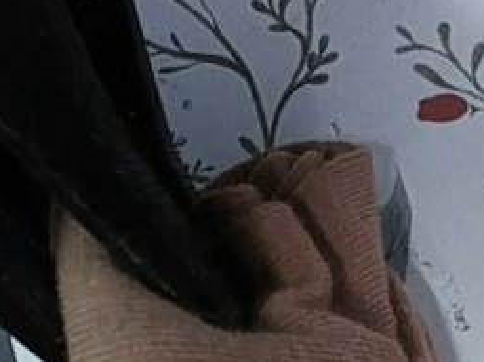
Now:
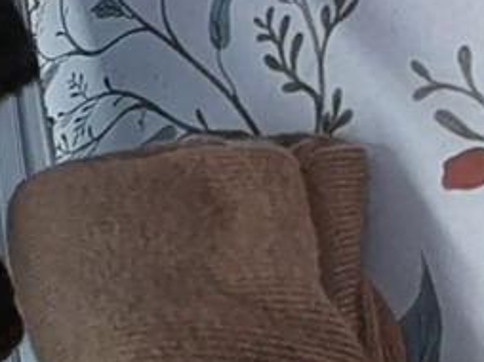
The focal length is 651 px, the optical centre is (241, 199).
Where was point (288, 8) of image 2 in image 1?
out of view
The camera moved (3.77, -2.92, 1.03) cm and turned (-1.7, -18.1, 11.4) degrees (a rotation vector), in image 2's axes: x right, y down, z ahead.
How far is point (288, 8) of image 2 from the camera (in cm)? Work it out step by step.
Same point in image 1: out of view, so can't triangulate
Depth ≈ 14.6 cm
